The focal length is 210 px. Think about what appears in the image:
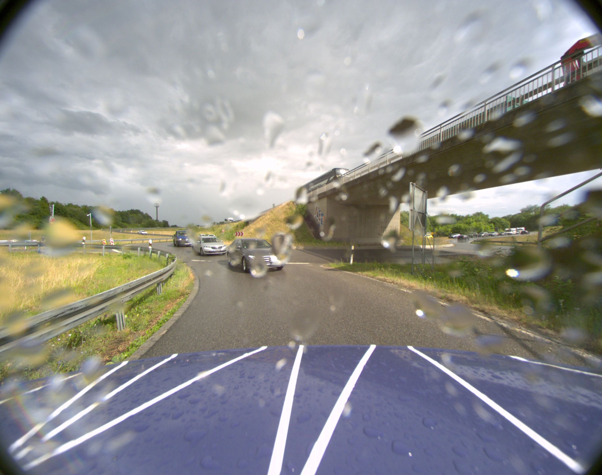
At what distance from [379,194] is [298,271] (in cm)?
1312

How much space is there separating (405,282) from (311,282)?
128 inches

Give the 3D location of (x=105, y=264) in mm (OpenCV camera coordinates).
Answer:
(-12433, 1535, 13383)

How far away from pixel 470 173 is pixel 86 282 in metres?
19.6

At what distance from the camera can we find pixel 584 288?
418 cm

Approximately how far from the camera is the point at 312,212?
3028 cm

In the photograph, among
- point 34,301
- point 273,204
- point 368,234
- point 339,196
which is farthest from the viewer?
point 273,204

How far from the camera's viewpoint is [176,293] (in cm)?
631

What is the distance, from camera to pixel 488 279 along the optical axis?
6.69 metres

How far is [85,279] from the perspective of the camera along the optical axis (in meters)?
8.42

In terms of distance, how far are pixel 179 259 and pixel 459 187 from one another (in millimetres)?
20528

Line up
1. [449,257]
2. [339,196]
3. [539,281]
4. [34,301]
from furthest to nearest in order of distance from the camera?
[339,196] → [449,257] → [34,301] → [539,281]

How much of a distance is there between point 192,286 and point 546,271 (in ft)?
31.8

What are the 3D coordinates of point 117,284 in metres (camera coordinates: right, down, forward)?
(-7.01, 1.67, 8.02)

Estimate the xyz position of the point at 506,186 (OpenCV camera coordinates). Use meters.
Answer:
(16.17, -4.25, 16.75)

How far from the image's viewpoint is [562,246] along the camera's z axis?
551 centimetres

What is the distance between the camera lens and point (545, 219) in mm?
4886

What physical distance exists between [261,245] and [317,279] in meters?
4.68

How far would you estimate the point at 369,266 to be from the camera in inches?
450

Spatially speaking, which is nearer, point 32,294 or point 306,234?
point 32,294

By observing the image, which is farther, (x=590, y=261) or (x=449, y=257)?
(x=449, y=257)

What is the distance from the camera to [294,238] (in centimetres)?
2527

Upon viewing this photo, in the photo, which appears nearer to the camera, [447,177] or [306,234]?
[447,177]
